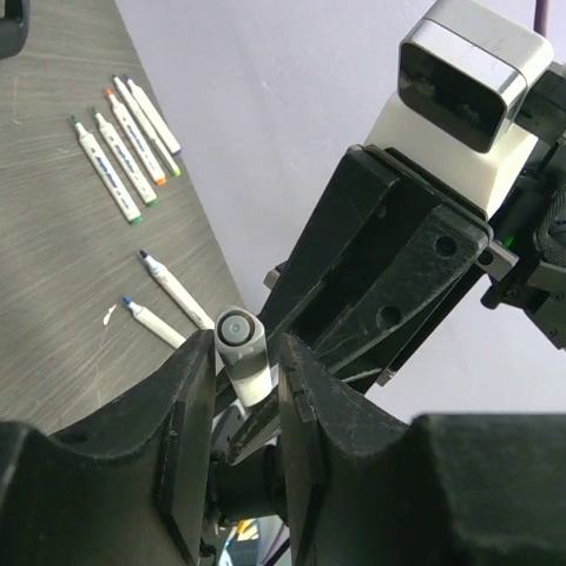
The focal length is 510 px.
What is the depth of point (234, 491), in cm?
45.4
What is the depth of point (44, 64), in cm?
44.6
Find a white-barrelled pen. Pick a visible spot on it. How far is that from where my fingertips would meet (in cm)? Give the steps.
Where the fingertips would meet: pixel (244, 347), depth ≈ 14.9 cm
White-barrelled pen: pixel (105, 129), depth ≈ 49.7 cm
Forward = object depth − fingertip depth = 49.7 − 14.9 = 34.8 cm
Right of the fingertips ≈ -14.2 cm
Down from the fingertips ≈ -17.2 cm
Distance = √(forward² + right² + down²) = √(34.8² + (-14.2)² + (-17.2)²) = 41.3 cm
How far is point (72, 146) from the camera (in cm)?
44.8
